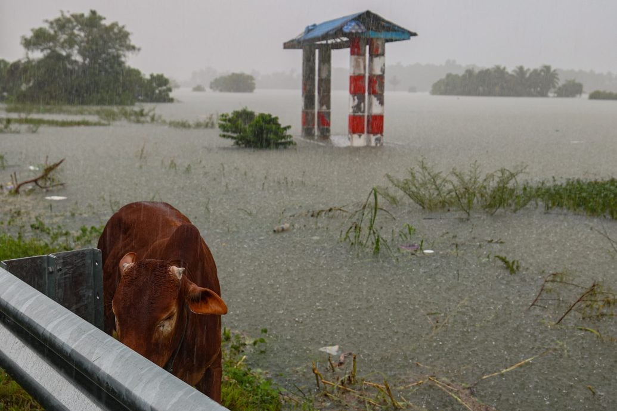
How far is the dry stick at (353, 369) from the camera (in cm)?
373.4
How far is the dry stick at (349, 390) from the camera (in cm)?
368.8
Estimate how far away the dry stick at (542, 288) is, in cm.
502.7
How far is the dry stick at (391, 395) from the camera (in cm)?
351.1
